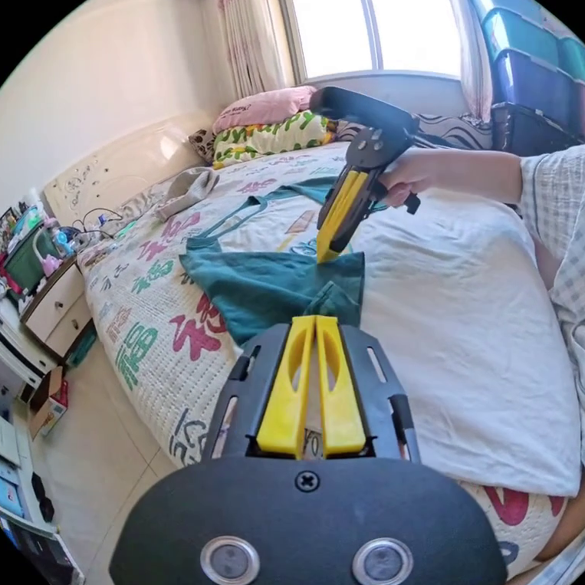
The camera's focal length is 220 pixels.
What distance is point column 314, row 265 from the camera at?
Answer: 29.5 centimeters
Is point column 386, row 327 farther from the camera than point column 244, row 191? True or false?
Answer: False
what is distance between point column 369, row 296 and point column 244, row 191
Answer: 63.3 centimeters
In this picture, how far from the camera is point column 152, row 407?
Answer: 20.6 centimeters
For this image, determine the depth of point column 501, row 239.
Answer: 26.2 centimeters
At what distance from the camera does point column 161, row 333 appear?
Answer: 28.2 centimeters
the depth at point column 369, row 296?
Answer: 24.5 centimeters
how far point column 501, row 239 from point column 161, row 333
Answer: 58.1 centimeters
